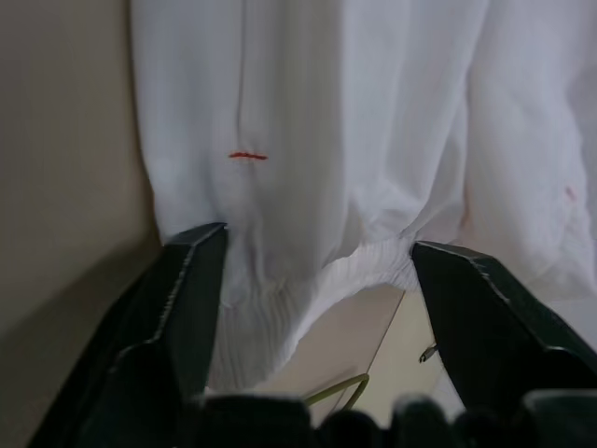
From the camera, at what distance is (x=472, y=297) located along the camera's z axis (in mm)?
72

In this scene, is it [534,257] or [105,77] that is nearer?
[105,77]

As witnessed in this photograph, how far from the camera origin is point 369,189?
0.101 meters

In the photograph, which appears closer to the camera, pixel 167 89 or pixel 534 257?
pixel 167 89

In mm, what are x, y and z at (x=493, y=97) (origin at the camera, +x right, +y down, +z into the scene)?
(64, -40, 117)

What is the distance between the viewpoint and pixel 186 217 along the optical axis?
8.9cm

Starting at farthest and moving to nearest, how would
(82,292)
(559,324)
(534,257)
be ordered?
(534,257) → (82,292) → (559,324)

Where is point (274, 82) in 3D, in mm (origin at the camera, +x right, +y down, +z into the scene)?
(-4, -32, 83)

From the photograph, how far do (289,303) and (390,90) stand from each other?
64mm

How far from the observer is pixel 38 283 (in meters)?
0.076

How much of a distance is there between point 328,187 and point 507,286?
43mm

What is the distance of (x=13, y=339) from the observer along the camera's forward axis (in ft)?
0.253

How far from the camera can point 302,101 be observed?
84 millimetres

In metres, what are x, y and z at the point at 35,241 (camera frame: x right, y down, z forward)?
(-0.052, 0.004, 0.073)

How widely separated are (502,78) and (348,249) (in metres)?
0.075

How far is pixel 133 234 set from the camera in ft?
0.301

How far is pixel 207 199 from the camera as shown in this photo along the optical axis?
0.093m

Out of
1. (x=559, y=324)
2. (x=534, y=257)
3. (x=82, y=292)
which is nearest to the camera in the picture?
(x=559, y=324)

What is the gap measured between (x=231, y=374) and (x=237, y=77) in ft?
0.275

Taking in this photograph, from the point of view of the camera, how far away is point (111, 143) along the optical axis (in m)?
0.078

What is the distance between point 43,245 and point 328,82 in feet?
0.226

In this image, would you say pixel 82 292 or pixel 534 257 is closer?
pixel 82 292
